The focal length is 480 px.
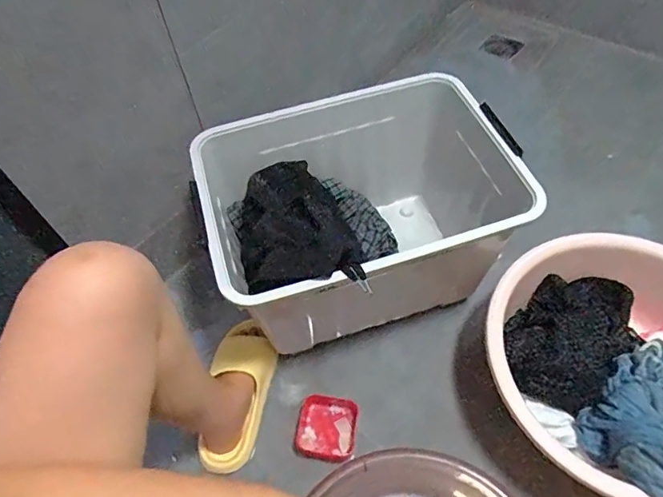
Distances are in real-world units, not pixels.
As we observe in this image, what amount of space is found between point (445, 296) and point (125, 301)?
57.9 centimetres

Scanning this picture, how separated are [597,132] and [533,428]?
767 mm

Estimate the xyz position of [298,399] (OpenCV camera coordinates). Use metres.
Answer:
(-0.056, 0.258, 0.819)

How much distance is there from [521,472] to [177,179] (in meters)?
0.721

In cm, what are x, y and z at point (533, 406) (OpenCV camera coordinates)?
(30.2, 23.6, 72.3)

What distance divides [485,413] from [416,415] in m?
0.117

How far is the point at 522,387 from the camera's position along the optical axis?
28.59 inches

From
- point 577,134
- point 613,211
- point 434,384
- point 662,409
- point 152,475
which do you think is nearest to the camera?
point 152,475

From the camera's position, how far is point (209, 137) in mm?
755

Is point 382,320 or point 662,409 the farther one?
point 382,320

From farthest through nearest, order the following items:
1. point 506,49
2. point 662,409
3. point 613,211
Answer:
point 506,49 > point 613,211 > point 662,409

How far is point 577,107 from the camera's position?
117.5 cm

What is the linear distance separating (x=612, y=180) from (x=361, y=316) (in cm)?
62.8

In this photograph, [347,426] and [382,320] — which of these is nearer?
[347,426]

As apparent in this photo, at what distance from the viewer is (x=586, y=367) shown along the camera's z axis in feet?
2.328

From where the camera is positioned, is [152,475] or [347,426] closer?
[152,475]

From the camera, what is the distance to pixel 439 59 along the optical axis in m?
1.312

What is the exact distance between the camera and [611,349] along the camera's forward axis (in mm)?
717

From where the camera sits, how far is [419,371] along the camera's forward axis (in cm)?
85.4

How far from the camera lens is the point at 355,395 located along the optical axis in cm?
83.8

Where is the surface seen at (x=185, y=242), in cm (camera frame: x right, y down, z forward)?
(-25.9, -1.1, 85.4)

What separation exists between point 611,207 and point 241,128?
766 mm

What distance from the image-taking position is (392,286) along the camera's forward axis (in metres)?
0.845
